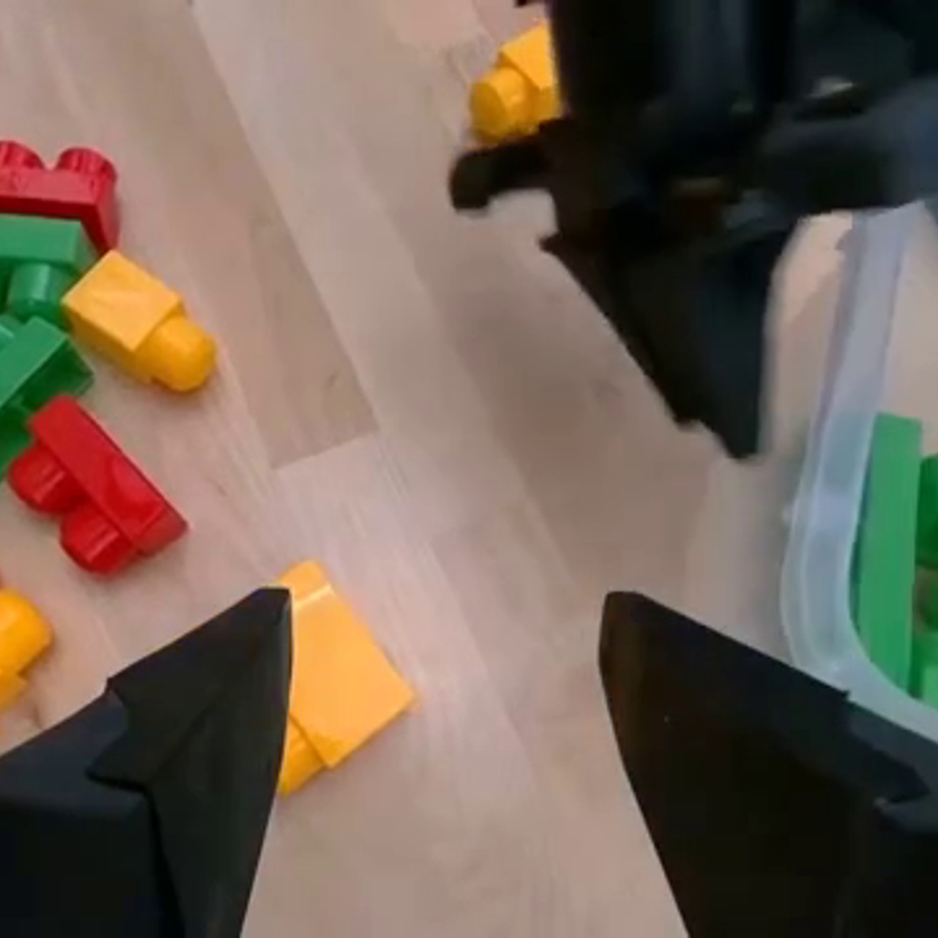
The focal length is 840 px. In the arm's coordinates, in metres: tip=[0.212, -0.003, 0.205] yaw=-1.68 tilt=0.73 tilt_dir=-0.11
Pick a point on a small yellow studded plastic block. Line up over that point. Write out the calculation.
Small yellow studded plastic block: pixel (353, 694)
Where the gripper would land: (404, 733)
Gap right in the image ≈ -0.018 m
Gap up in the image ≈ 0.011 m
Image right, in the arm's axes = (cos(yaw), sin(yaw)) = (cos(-1.68), sin(-1.68)) = (-0.109, -0.994)
Image up, in the arm's axes = (-sin(yaw), cos(yaw)) = (0.994, -0.109)
Move = gap right × image right + gap up × image up = -0.018 × (-0.109, -0.994) + 0.011 × (0.994, -0.109) = (0.013, 0.017) m
New position = tip + move = (0.212, -0.003) + (0.013, 0.017) = (0.225, 0.014) m
Distance to move = √(0.013² + 0.017²) = 0.021 m
Lined up already (within 0.02 m)? 0.021 ≥ 0.02, so no
